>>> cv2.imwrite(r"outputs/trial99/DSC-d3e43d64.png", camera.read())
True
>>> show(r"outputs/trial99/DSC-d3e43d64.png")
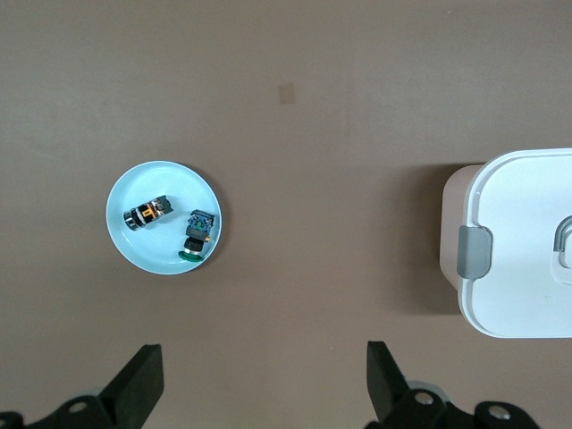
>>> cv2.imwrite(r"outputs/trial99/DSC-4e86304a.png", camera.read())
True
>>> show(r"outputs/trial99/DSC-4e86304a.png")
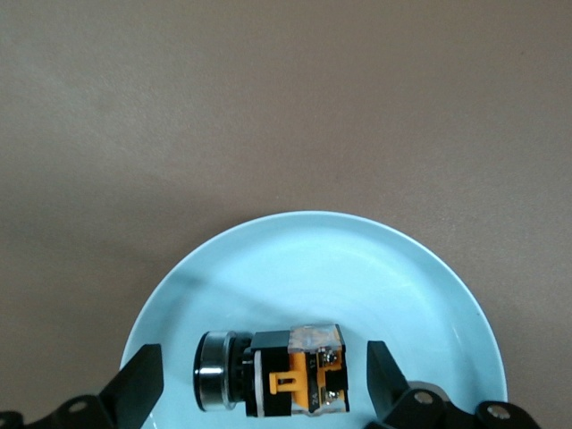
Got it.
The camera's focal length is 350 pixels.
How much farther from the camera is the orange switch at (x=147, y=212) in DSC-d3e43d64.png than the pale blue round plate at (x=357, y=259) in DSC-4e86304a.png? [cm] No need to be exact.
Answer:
35 cm
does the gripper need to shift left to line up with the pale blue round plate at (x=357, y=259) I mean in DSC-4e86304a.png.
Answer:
no
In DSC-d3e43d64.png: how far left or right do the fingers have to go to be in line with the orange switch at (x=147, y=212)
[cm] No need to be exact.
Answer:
left: 21 cm
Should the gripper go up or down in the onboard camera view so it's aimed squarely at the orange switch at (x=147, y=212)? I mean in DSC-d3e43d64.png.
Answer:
up
